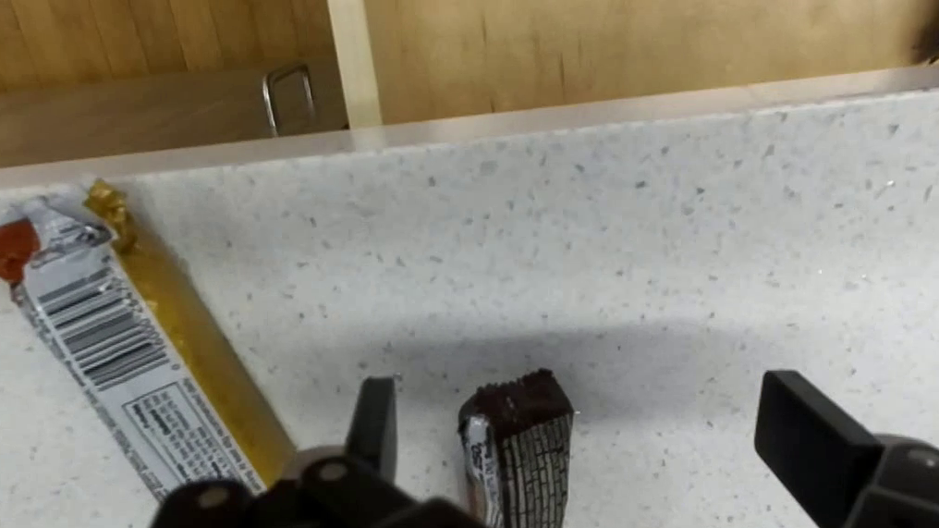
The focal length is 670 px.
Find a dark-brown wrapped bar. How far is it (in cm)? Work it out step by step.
Location: (537, 461)
Edges: (464, 457), (569, 466)
Size in the image = sqrt((569 - 464)^2 + (466 - 457)^2) = 105 px
True size ≈ 3.3 cm
Depth = focal length * true size / size in the image = 670 * 3.3 / 105 = 21.1 cm
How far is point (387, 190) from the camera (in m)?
0.193
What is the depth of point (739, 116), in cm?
17.9
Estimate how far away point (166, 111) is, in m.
0.565
